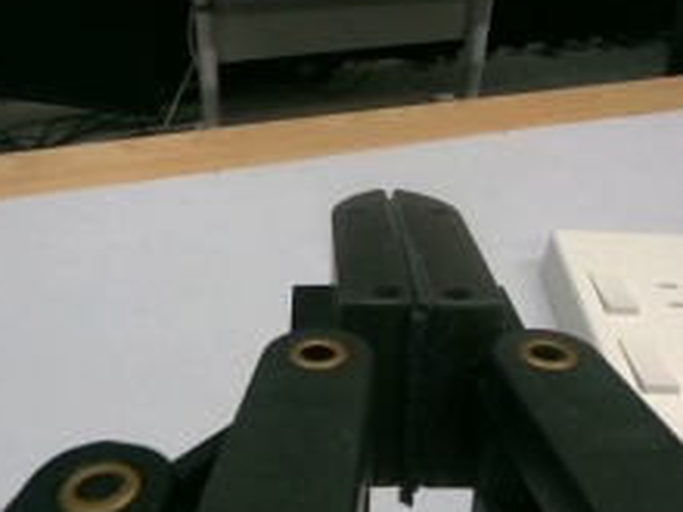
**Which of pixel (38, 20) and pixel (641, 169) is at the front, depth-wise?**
pixel (641, 169)

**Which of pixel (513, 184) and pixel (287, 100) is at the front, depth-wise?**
pixel (513, 184)

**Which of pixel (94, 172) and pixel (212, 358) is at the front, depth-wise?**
pixel (212, 358)

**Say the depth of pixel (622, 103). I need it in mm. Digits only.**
565

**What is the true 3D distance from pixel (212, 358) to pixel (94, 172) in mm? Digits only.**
224

